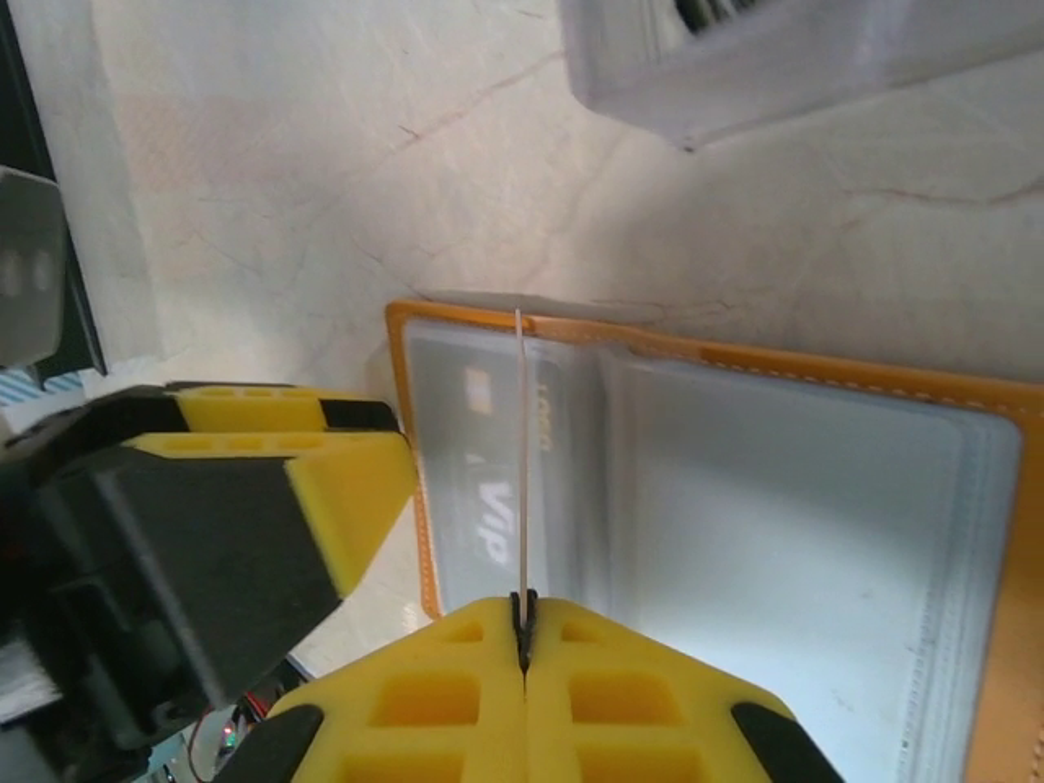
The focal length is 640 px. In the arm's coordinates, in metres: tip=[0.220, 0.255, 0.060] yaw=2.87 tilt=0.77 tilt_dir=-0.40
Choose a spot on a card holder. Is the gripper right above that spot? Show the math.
Card holder: pixel (818, 522)
Spot straight below the gripper: (694, 507)
Gap right in the picture ≈ 0.022 m
Gap up in the picture ≈ 0.006 m (as if seen from straight overhead; perspective puts the point's pixel below the landing spot)
Picture right, in the arm's axes = (cos(yaw), sin(yaw)) = (cos(2.87), sin(2.87)) = (-0.963, 0.268)
Picture up, in the arm's axes = (-sin(yaw), cos(yaw)) = (-0.268, -0.963)
Move = gap right × picture right + gap up × picture up = 0.022 × (-0.963, 0.268) + 0.006 × (-0.268, -0.963) = (-0.023, 0.000) m
Goal = tip + move = (0.220, 0.255) + (-0.023, 0.000) = (0.197, 0.255) m
Distance to move = √((-0.023)² + 0.000²) = 0.023 m
Lined up (within 0.02 m)? 0.023 ≥ 0.02, so no
